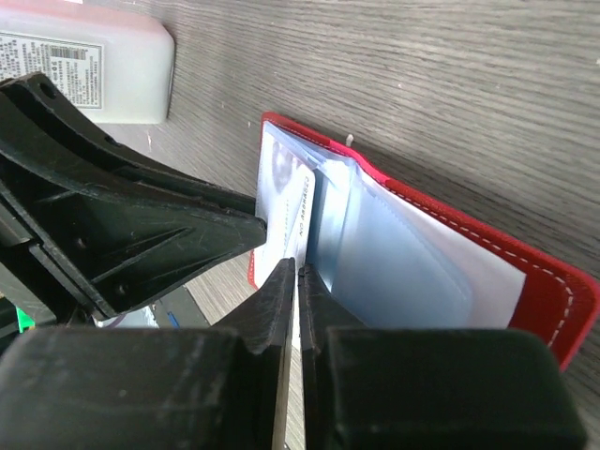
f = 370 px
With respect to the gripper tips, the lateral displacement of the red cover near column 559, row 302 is 6.7 cm to the right.
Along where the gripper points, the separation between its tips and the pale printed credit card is 3.5 cm.
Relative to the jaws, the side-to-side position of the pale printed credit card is 0.4 cm to the left.
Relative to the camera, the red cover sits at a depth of 9.0 cm.
